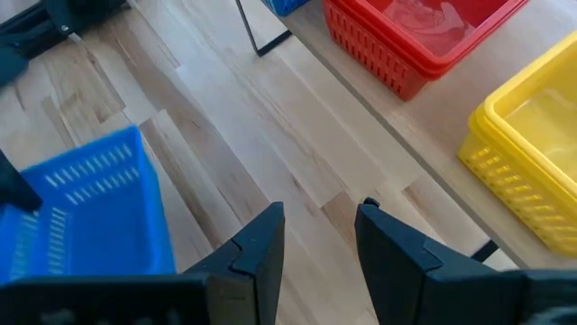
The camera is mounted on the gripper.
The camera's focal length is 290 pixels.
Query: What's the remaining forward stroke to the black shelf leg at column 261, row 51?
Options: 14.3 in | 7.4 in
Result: 14.3 in
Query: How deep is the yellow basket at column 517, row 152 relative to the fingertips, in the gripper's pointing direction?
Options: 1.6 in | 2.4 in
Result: 1.6 in
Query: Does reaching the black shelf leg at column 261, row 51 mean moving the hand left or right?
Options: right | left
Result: left
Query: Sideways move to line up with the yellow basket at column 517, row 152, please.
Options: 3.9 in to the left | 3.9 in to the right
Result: 3.9 in to the right
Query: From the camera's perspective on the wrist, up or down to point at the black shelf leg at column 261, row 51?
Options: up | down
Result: up
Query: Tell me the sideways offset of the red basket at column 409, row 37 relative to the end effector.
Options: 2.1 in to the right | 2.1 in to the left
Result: 2.1 in to the right
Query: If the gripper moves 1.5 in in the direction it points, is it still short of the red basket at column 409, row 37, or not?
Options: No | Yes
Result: Yes
